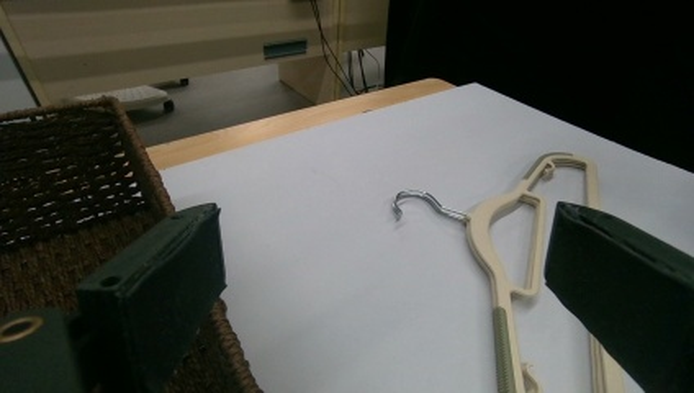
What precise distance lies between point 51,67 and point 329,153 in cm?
118.0

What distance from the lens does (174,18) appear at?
1.246m

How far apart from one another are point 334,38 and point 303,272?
5.158ft

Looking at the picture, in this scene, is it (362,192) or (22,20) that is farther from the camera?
(22,20)

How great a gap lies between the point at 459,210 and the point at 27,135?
15.75 inches

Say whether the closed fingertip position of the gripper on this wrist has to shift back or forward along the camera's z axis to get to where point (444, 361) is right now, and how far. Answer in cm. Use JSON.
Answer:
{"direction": "forward", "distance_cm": 14.7}

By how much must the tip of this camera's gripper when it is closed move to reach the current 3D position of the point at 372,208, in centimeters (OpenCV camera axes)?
(1.8, 0.6, 27.7)

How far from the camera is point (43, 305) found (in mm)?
267

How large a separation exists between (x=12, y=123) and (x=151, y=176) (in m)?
0.153

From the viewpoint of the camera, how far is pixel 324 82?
6.090 ft

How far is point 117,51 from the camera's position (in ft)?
3.944

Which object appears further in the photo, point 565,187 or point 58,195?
point 565,187

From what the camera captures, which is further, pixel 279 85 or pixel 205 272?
pixel 279 85

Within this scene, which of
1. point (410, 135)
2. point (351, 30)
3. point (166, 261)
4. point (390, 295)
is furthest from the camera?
point (351, 30)

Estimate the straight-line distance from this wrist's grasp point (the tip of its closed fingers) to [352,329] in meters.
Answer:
0.188

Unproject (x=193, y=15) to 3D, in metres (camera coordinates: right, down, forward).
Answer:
(-0.555, -0.656, 1.276)

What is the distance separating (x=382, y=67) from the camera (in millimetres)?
2089

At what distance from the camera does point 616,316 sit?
7.3 centimetres

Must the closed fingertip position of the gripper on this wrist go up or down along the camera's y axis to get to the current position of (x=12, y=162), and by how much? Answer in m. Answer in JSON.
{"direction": "up", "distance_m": 0.034}

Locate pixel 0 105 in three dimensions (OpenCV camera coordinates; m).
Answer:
(-1.041, -0.274, 1.062)

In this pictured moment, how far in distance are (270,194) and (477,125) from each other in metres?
0.354

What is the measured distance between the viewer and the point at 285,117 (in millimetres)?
582

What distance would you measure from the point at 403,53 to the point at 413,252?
1358mm

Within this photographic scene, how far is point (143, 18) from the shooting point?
1195mm

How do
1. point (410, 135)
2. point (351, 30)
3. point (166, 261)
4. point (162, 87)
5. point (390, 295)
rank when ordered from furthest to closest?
point (162, 87)
point (351, 30)
point (410, 135)
point (390, 295)
point (166, 261)

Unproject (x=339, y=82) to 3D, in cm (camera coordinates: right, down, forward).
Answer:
(-4.0, -58.7, 182.6)

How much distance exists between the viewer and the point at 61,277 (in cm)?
28.7
